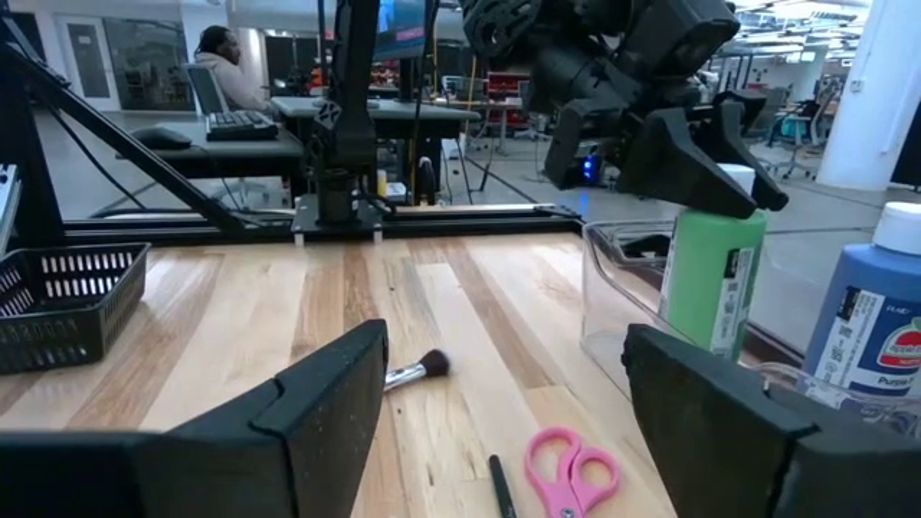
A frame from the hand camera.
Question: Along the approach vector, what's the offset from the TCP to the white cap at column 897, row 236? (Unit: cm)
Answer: Counting only the direction the gripper points, the white cap at column 897, row 236 is ahead of the jaw tips by 13.7 centimetres.

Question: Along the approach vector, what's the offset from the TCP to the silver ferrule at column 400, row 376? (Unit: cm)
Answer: Counting only the direction the gripper points, the silver ferrule at column 400, row 376 is ahead of the jaw tips by 20.6 centimetres.

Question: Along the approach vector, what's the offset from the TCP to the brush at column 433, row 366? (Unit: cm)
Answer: Counting only the direction the gripper points, the brush at column 433, row 366 is ahead of the jaw tips by 21.9 centimetres.

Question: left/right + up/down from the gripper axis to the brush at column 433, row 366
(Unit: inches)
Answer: The sideways and vertical offset from the gripper's axis to the brush at column 433, row 366 is 1.3 inches to the left and 6.0 inches down.

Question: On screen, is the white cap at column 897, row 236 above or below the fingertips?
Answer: The white cap at column 897, row 236 appears above the fingertips in the 2D image.

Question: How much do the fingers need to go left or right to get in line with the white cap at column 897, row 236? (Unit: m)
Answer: Lining my fingers up with the white cap at column 897, row 236 takes a sideways move of 0.219 metres to the right.

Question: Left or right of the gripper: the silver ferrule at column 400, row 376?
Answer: Relative to the end effector, the silver ferrule at column 400, row 376 falls on the left.

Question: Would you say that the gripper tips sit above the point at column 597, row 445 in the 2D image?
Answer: Yes.

